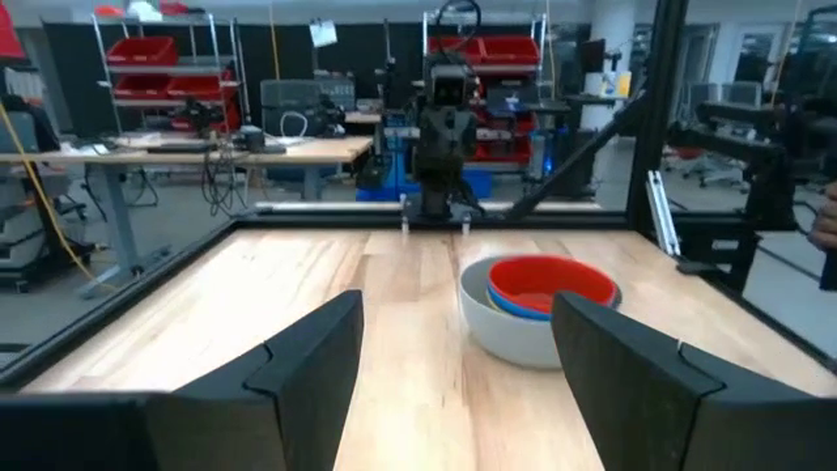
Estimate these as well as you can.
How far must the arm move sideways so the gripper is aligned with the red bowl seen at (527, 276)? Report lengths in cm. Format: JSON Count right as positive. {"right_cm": 10}
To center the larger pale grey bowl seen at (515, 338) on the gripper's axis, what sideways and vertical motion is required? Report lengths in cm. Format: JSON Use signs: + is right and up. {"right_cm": 7, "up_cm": -15}
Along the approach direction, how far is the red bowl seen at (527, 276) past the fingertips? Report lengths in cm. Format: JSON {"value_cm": 32}
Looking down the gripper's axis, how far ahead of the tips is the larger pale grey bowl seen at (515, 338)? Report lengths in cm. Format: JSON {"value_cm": 23}
